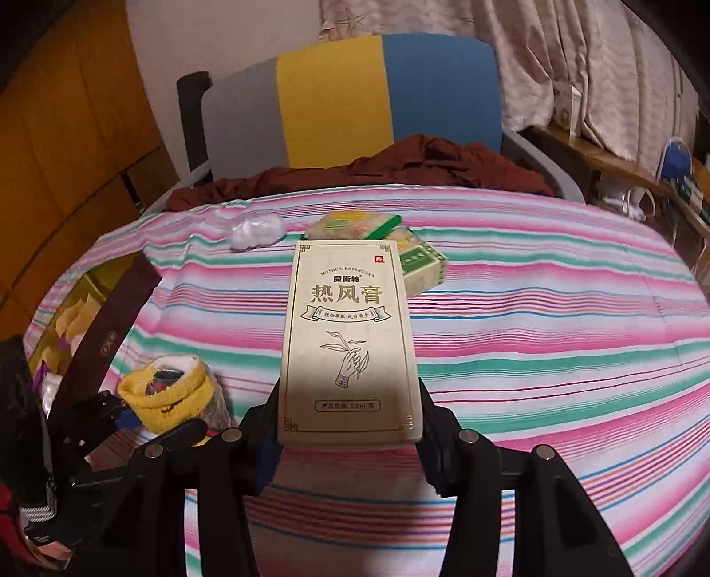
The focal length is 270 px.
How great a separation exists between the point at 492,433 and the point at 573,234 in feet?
1.010

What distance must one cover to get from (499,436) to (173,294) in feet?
1.213

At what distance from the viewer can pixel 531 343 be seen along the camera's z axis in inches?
7.43

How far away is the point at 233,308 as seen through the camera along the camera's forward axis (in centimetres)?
26.5

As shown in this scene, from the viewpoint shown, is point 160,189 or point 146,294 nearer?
point 146,294

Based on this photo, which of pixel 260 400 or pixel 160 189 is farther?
pixel 160 189

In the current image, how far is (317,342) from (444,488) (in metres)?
0.067

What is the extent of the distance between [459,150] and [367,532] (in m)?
0.650

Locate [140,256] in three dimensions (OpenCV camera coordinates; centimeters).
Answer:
(-28.3, -7.3, 28.5)

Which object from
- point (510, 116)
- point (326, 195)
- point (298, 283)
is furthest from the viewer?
point (510, 116)

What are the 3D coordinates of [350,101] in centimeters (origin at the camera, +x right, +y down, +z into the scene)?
(0.5, -67.5, 69.6)

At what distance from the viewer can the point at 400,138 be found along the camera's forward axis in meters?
0.751

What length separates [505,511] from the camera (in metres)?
0.113

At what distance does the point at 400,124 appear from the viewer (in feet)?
2.363

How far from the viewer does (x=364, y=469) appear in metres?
0.151

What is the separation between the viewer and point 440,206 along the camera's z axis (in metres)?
0.337

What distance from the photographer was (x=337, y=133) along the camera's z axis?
77.6cm
